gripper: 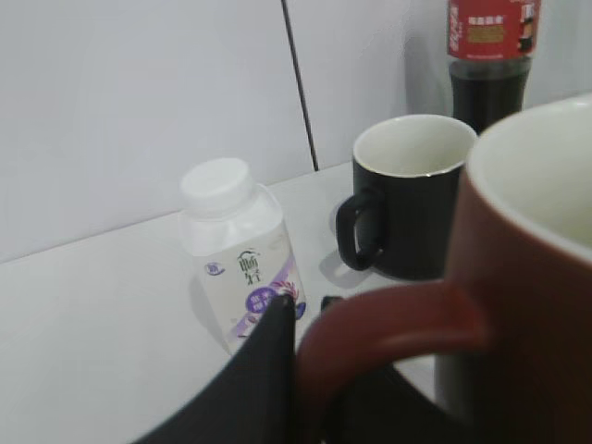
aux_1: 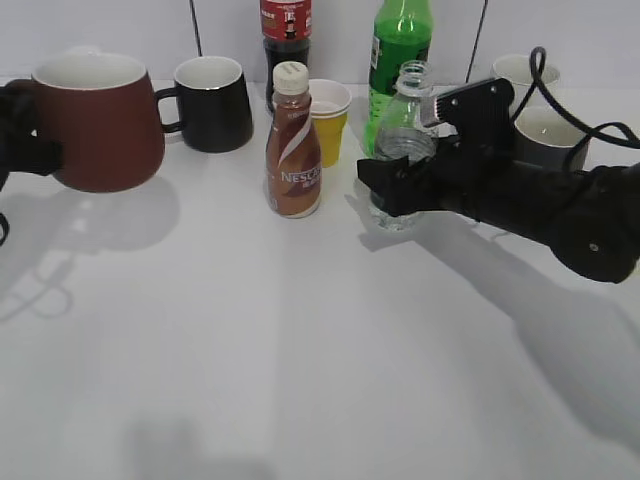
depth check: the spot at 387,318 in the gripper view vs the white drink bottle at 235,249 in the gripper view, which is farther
white drink bottle at 235,249 in the gripper view
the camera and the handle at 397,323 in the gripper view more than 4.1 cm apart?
Yes
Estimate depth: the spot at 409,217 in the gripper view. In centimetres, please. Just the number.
28.4
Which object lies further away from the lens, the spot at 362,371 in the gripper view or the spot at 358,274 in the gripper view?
spot at 358,274 in the gripper view
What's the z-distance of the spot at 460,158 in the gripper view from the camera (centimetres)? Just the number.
29.4
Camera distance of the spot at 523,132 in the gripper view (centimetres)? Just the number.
10.4
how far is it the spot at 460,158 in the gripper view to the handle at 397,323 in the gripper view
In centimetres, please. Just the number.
24.0
